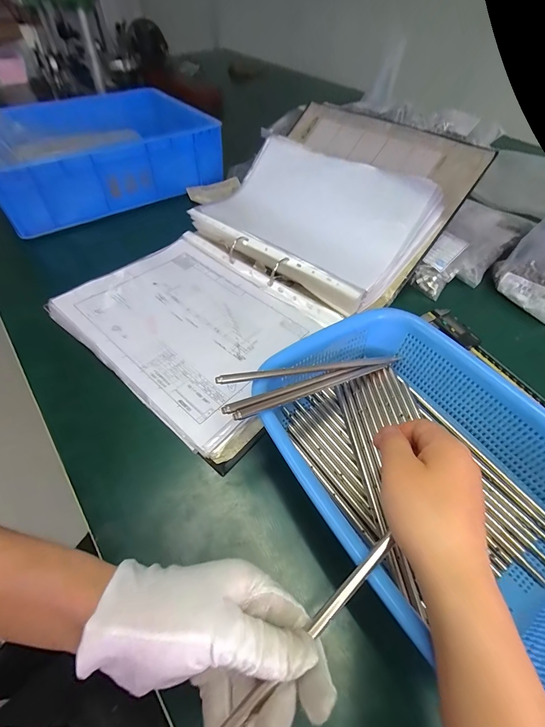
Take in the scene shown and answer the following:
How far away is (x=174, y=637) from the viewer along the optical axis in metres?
0.151

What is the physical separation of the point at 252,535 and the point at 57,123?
0.821 metres

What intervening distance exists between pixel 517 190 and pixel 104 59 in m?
1.305

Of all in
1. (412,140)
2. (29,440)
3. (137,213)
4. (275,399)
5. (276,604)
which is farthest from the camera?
(29,440)

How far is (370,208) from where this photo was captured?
0.489m

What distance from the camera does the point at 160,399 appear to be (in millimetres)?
338

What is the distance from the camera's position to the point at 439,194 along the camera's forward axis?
1.484 ft

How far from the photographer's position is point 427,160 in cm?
49.0

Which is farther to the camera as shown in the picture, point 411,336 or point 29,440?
point 29,440

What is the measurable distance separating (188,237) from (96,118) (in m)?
0.352

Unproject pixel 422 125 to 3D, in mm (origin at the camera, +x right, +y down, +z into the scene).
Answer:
(256, -407, 544)

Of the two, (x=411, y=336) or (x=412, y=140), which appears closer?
(x=411, y=336)

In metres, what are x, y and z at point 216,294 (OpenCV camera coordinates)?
(-0.078, -0.096, 0.443)

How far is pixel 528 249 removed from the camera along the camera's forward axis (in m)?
0.428

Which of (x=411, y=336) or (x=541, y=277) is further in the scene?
(x=541, y=277)

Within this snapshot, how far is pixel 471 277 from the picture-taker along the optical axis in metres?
0.475

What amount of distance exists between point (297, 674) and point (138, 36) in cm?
142.2

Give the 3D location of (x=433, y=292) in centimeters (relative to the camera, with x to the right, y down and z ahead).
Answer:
(23.4, -10.3, 46.4)

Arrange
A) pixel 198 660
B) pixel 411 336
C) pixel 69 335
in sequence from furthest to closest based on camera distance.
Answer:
1. pixel 69 335
2. pixel 411 336
3. pixel 198 660

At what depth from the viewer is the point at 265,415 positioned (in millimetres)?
263

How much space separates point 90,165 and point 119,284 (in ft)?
0.746

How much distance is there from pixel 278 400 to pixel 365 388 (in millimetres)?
128

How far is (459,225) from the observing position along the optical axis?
495mm
